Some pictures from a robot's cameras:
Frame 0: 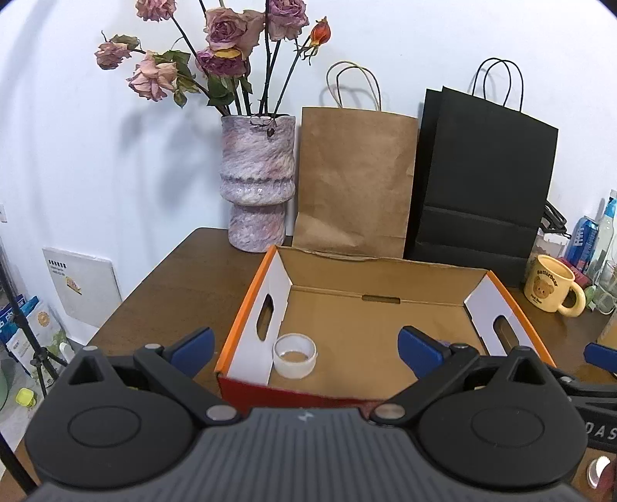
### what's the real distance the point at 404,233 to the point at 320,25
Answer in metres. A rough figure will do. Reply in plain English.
Between the point at 404,233 and the point at 320,25, the distance is 0.37 m.

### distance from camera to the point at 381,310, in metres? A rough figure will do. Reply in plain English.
Seen from the camera, the point at 381,310 lies at a depth of 0.39 m.

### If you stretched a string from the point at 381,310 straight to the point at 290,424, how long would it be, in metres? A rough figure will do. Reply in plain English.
Measured point to point, the point at 381,310 and the point at 290,424 are 0.36 m apart.

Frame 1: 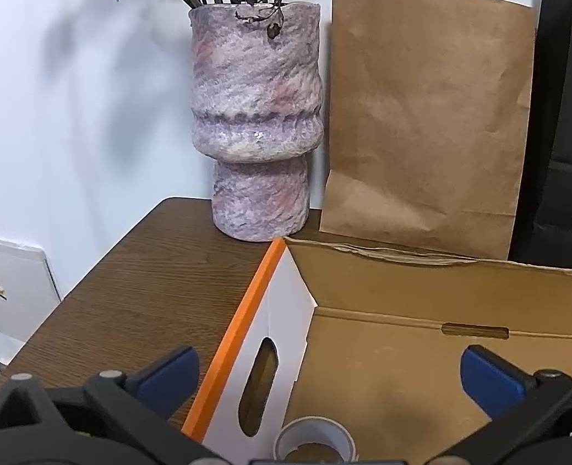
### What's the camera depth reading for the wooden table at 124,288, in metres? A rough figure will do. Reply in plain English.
The camera is separated from the wooden table at 124,288 by 0.37 m.

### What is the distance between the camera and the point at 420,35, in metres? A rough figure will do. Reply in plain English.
From the viewpoint of this photo, the point at 420,35 is 0.34 m away.

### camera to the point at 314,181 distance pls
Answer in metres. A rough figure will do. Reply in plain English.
Relative to the camera, the point at 314,181 sits at a depth of 0.47 m.

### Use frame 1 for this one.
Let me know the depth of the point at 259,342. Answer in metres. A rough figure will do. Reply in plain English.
The range from the camera to the point at 259,342 is 0.24 m.

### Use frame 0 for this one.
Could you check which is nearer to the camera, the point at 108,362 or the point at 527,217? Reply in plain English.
Of the point at 108,362 and the point at 527,217, the camera is closer to the point at 108,362.

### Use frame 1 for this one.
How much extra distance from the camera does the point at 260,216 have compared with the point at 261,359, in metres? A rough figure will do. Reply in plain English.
The difference in camera distance, the point at 260,216 minus the point at 261,359, is 0.18 m.

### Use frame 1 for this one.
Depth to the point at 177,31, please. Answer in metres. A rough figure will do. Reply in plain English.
The photo places the point at 177,31 at a depth of 0.46 m.

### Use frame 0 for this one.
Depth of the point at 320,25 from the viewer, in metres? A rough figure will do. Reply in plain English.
Measured from the camera, the point at 320,25 is 0.24 m away.

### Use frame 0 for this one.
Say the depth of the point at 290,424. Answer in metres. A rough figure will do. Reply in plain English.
The camera is separated from the point at 290,424 by 0.06 m.

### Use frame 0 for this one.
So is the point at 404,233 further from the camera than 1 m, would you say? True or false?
False.

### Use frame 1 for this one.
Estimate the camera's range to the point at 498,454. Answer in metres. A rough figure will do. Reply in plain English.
The point at 498,454 sits 0.06 m from the camera.

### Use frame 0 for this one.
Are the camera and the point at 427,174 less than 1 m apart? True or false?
True.

